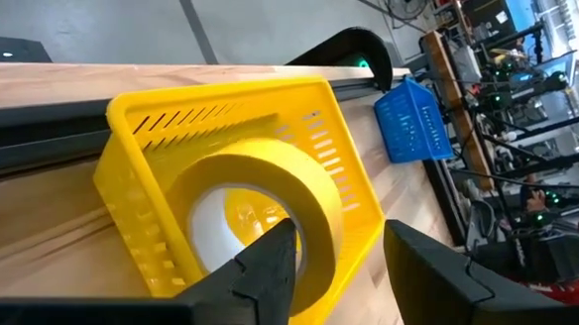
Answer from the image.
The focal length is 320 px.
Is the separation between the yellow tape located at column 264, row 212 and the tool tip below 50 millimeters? No.
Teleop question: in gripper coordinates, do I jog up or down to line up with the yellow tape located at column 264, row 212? Down.
